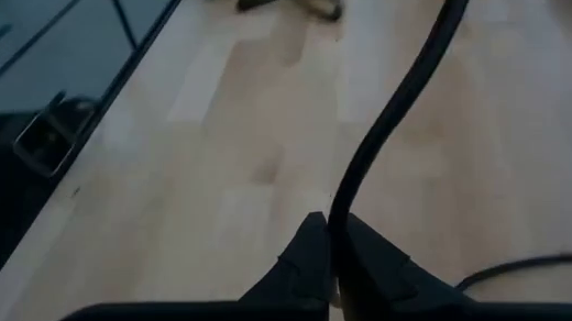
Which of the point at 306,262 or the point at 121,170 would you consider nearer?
the point at 306,262

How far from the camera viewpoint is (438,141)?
0.28 m

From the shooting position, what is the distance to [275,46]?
1.358 feet

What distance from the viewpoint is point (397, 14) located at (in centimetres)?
40.9

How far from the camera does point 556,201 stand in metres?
0.23

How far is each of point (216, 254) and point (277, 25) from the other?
30.2 cm

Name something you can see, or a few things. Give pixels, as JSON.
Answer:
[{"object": "cord", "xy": [337, 223]}]

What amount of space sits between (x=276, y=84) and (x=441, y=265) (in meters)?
0.23

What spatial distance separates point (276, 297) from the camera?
0.194 ft

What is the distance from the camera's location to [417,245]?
0.23 m

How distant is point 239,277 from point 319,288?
18.7cm

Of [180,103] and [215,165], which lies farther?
[180,103]

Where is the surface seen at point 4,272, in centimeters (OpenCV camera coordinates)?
(-21.5, 8.6, 27.8)

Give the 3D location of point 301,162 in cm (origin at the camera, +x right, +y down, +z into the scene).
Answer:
(1.3, 0.1, 29.2)

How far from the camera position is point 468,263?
0.21 metres

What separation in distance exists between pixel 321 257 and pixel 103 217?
0.893ft

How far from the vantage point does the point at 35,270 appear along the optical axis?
27.3 cm

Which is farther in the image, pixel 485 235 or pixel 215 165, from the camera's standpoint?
pixel 215 165
